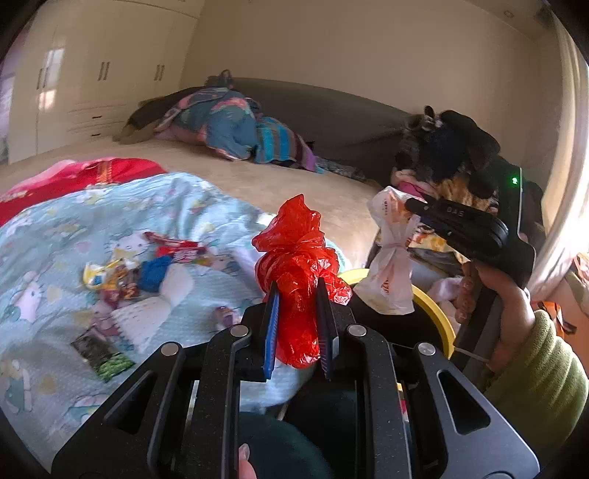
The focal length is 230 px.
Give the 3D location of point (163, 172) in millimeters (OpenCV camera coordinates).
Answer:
(-451, -214, 665)

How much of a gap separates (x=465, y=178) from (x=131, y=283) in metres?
1.231

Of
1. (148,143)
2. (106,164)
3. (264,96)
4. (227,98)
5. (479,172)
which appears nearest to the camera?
(106,164)

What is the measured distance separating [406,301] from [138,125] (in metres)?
1.718

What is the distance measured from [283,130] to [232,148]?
1.116 feet

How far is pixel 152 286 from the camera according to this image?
0.859ft

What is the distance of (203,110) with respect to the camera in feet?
3.594

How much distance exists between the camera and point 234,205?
22.30 inches

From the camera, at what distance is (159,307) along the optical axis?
222 mm

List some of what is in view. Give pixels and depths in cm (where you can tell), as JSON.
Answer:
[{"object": "green packet", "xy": [105, 355]}, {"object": "crumpled red bag", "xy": [294, 265], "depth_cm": 12.2}, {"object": "light blue blanket", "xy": [55, 240]}]

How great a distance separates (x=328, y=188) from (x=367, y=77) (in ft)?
4.155

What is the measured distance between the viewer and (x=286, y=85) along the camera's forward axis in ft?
5.546

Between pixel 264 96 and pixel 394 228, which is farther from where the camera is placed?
pixel 264 96

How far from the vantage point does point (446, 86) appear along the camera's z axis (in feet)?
4.077

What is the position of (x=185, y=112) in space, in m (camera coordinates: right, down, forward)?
(-0.697, -0.776, 1.177)

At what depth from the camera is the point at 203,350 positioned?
71 millimetres

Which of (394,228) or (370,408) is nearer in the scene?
(370,408)

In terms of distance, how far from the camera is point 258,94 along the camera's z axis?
1.742m
